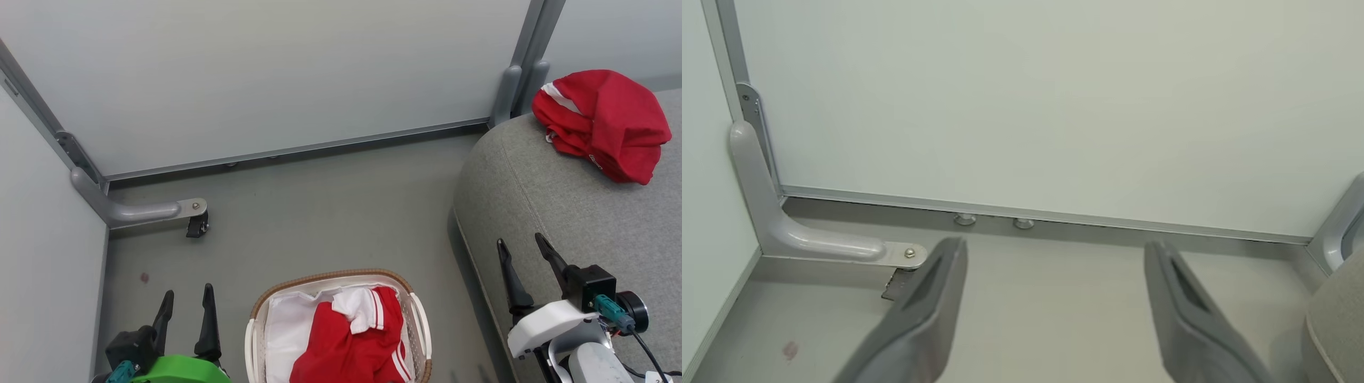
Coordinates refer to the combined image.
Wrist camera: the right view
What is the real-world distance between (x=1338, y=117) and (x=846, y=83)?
2.367 ft

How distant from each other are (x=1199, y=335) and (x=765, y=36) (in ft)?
2.062

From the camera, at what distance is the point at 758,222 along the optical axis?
0.547 meters

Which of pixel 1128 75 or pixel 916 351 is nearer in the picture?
pixel 916 351

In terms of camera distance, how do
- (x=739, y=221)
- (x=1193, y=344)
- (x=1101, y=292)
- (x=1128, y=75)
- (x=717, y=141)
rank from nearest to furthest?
(x=1193, y=344)
(x=717, y=141)
(x=739, y=221)
(x=1128, y=75)
(x=1101, y=292)

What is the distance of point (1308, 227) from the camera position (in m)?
0.793

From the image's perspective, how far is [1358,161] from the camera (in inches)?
27.99

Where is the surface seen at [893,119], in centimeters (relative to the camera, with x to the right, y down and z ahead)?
(-17.8, -9.9, 62.9)

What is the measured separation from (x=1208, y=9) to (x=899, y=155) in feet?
1.519

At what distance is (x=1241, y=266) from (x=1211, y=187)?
21.1 centimetres

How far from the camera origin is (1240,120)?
0.659 m

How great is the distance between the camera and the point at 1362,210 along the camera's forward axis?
0.763 meters

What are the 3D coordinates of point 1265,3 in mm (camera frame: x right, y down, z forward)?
(310, -241, 562)

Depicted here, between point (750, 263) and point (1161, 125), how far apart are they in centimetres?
58.4

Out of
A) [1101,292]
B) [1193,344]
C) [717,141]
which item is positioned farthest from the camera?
[1101,292]

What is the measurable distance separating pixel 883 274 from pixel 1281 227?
0.704 m

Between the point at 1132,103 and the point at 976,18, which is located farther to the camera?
the point at 1132,103

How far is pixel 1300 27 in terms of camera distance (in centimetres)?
58.2

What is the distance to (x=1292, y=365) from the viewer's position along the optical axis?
64.3 cm

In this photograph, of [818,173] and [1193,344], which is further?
[818,173]

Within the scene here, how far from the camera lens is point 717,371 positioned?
1.696 feet

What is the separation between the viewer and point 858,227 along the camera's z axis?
75.0 cm

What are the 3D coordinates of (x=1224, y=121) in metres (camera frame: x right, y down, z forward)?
(0.303, -0.105, 0.657)
